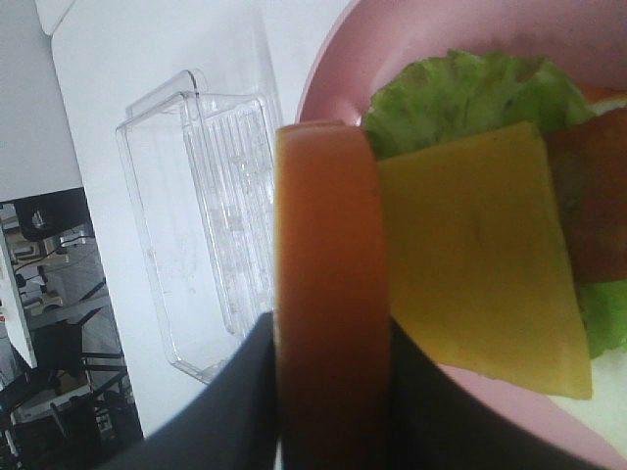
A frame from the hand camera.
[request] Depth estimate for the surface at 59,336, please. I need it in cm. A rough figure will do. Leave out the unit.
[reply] 282
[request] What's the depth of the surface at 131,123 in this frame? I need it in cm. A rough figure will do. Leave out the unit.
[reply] 35
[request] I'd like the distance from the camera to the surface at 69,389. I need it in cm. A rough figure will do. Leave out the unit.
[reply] 310
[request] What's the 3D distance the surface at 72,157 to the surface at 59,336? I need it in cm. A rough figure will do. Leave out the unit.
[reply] 255
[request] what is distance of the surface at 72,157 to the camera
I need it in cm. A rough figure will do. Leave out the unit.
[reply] 66
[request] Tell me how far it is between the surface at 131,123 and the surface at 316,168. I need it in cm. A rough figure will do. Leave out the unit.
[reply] 30
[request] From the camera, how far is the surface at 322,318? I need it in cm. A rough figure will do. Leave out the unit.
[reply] 8
